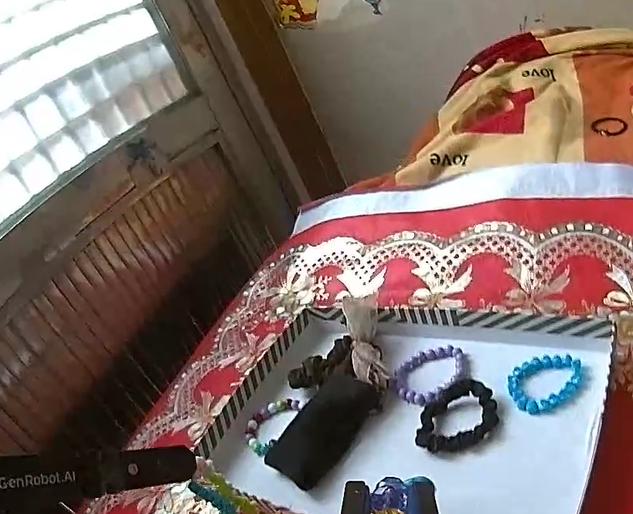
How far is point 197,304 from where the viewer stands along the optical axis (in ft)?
2.673

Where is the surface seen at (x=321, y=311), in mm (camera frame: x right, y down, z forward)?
(6, 61, 526)

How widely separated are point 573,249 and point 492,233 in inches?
3.76

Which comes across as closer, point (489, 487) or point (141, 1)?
point (489, 487)

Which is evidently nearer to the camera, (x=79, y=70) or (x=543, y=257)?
(x=543, y=257)

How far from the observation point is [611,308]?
0.386 m

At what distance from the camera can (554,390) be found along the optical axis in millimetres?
334

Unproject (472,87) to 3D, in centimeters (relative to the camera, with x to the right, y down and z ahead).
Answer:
(24.1, -29.0, 72.3)

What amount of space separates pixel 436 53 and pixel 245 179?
428 mm

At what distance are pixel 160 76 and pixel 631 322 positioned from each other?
79.9 centimetres

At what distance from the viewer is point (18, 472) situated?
125 millimetres

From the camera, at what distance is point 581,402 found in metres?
0.313

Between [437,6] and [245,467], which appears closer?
[245,467]

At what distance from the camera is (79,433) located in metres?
0.603

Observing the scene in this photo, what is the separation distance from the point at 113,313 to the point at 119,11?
522 millimetres

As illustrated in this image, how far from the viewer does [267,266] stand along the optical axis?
72.9 centimetres

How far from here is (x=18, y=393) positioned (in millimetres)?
541

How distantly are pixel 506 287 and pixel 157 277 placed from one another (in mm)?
538

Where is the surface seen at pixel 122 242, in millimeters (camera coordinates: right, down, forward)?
(-301, -36, 705)

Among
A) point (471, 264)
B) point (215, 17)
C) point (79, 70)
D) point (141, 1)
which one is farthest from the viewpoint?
point (215, 17)

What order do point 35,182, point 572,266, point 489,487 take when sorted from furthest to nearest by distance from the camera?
1. point 35,182
2. point 572,266
3. point 489,487

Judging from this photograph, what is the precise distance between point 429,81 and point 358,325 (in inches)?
23.19

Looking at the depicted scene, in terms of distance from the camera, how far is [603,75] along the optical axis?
597mm
